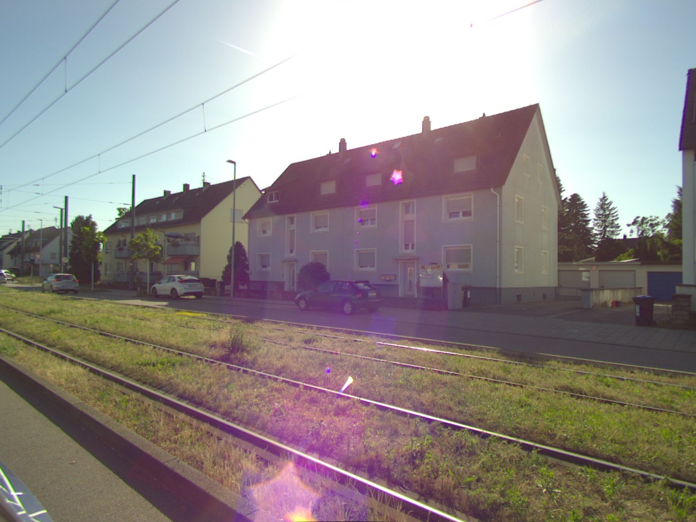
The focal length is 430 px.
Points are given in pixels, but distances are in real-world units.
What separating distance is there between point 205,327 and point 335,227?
64.5ft

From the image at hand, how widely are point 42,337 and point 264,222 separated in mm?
27550

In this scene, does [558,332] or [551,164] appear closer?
[558,332]

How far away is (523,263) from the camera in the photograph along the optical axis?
81.6ft

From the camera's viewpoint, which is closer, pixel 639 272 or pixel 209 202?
pixel 639 272

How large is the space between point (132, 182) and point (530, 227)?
3268 centimetres

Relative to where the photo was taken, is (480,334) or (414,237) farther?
(414,237)

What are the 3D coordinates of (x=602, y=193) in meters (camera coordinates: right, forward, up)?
(46.84, 79.94, 12.09)

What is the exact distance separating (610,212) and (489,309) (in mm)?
73016

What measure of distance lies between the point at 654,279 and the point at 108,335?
117ft

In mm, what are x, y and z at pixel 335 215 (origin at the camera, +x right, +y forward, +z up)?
(-906, 30521, 3131)

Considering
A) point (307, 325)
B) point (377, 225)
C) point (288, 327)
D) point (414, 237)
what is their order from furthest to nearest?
point (377, 225) → point (414, 237) → point (307, 325) → point (288, 327)

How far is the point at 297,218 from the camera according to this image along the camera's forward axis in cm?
3307

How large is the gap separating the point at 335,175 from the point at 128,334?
23.4m

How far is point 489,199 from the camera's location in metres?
23.0

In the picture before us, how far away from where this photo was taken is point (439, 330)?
1263cm

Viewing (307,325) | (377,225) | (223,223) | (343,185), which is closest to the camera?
(307,325)

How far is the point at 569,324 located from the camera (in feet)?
46.1

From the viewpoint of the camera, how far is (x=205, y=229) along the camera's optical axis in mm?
43081

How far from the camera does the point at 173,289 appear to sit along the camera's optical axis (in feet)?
84.4

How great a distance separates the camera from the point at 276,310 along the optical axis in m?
19.4

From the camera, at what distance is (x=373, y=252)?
28.6 metres

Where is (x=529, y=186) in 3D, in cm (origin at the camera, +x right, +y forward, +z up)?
(1082, 2584, 432)
